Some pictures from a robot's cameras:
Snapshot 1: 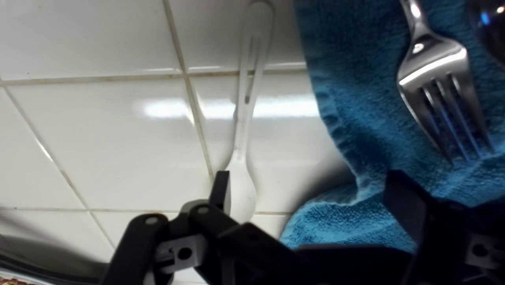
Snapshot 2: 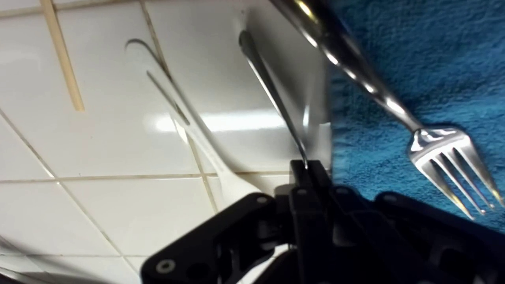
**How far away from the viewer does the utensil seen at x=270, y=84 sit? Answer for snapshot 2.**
142 millimetres

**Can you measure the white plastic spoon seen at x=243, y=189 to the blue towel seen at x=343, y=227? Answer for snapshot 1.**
73 millimetres

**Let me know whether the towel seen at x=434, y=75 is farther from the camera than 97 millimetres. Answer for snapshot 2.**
yep

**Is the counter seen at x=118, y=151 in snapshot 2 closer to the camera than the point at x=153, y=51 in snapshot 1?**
nope

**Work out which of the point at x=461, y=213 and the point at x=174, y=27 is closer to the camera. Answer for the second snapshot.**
the point at x=174, y=27

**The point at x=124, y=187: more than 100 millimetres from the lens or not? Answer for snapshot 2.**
yep

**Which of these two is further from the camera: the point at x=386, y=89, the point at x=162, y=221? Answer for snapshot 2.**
the point at x=162, y=221

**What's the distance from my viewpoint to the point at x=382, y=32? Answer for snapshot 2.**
120 millimetres

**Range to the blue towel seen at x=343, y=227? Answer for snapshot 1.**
196 millimetres

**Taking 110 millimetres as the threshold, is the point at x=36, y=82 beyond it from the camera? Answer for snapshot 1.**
yep

